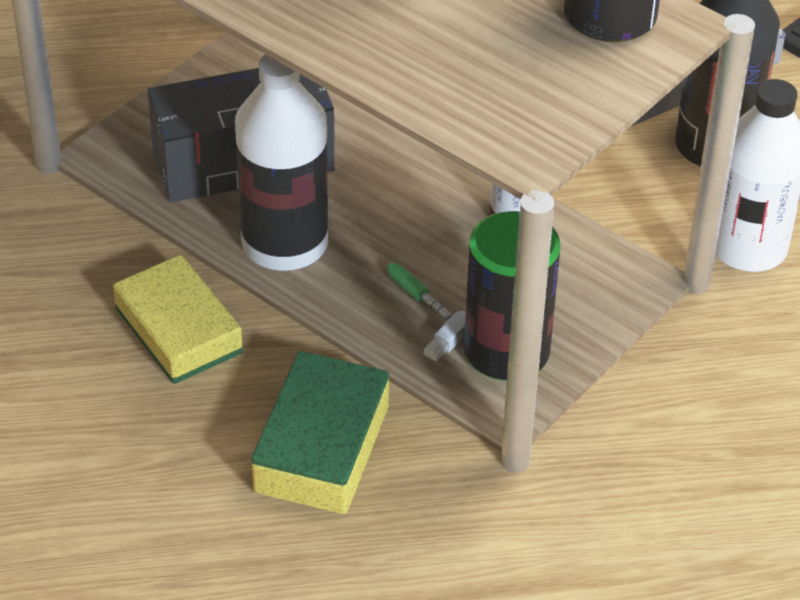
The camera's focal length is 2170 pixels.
### Give me the depth of the plug seen at (415, 288). Answer in a sentence.
That's 5.5 ft.

### what depth is the bottle seen at (282, 171) at
Tell me briefly.
5.4 ft, roughly.

### Depth of the sponge seen at (178, 319) from the viewer? Tell me briefly.
Approximately 5.4 ft.

### whether the surface at (85, 229) is farther from the viewer than the surface at (470, 138)
Write 1 for yes and 0 for no.
1

### distance from camera to the surface at (32, 118)? Tell me briefly.
Somewhere near 5.7 ft.

### What's the distance from my viewpoint to the surface at (465, 181)? Tell me briefly.
Close to 5.9 ft.

### How far off is the surface at (362, 321) from whoever took this picture? Answer in a sentence.
The camera is 5.5 ft from the surface at (362, 321).

